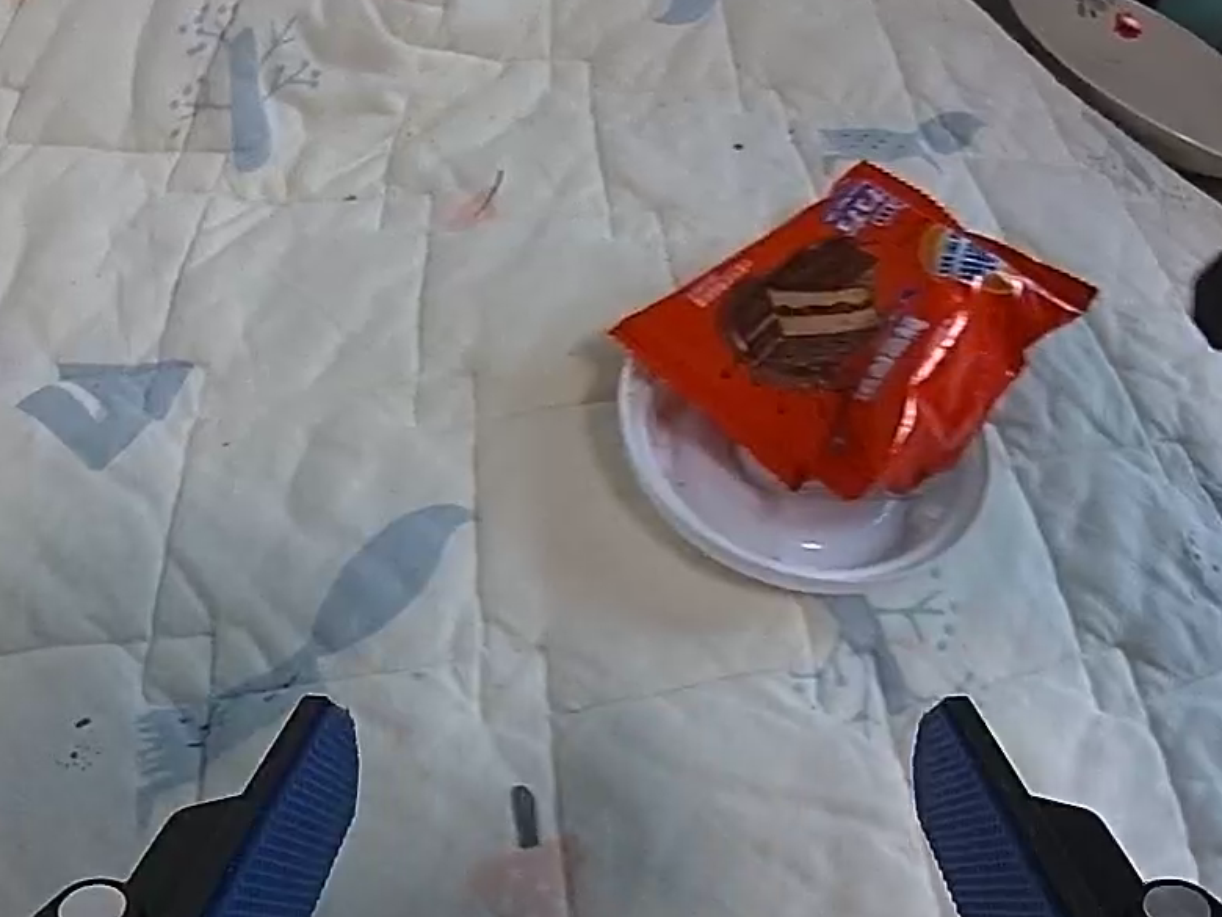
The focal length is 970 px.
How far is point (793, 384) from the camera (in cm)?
23.4
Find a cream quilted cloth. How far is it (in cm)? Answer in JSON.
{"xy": [163, 235], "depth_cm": 25.6}
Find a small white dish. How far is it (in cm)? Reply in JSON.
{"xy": [790, 533], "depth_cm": 23.2}
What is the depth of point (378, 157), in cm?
29.5
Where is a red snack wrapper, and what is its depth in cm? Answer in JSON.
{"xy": [853, 361], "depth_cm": 23.1}
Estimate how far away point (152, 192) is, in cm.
26.0
